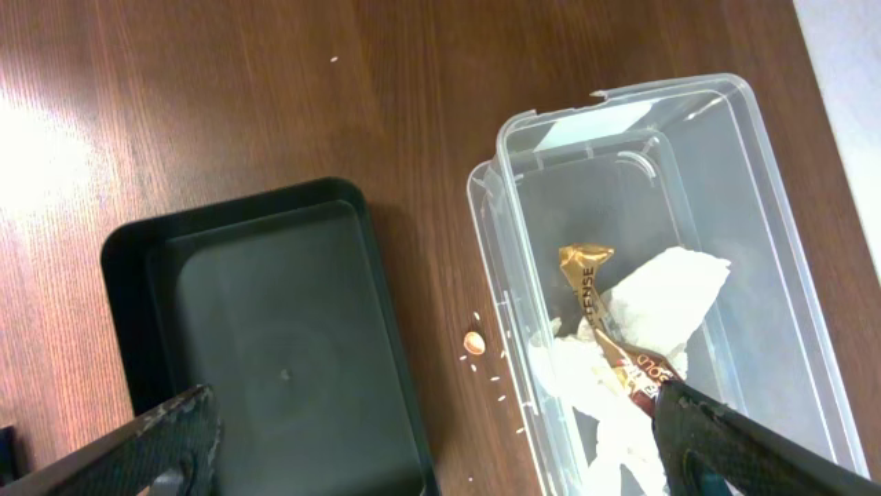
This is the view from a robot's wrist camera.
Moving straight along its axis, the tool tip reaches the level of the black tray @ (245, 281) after 23.4 cm.
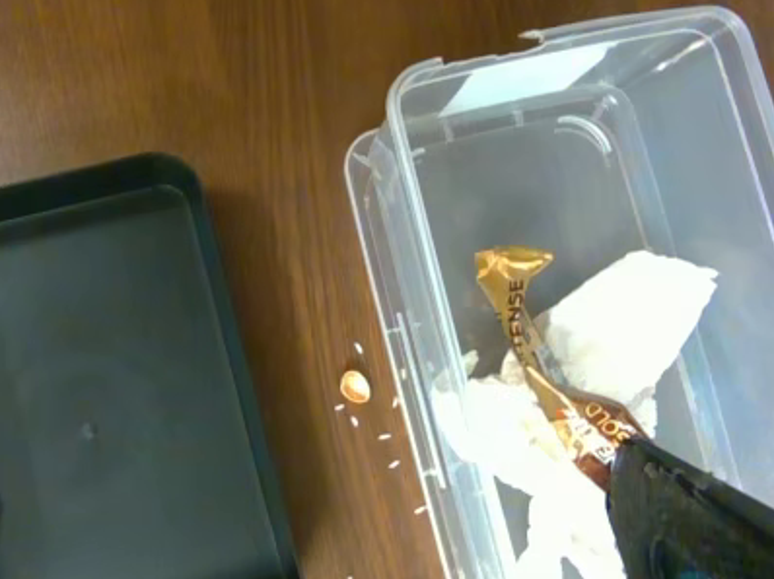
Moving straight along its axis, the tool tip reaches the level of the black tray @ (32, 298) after 23.4 cm.
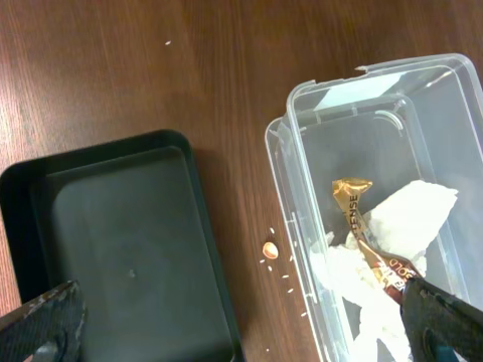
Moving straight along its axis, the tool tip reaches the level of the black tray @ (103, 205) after 23.4 cm.
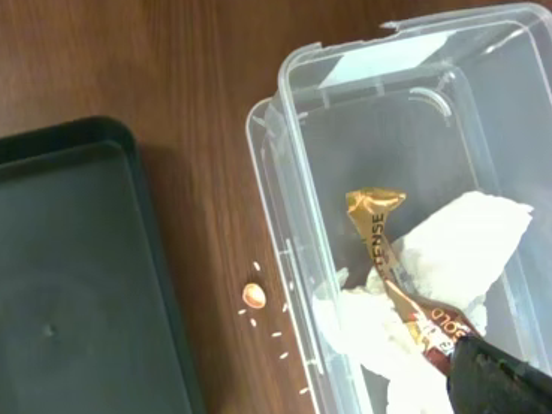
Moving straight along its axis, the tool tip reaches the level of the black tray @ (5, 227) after 23.5 cm.
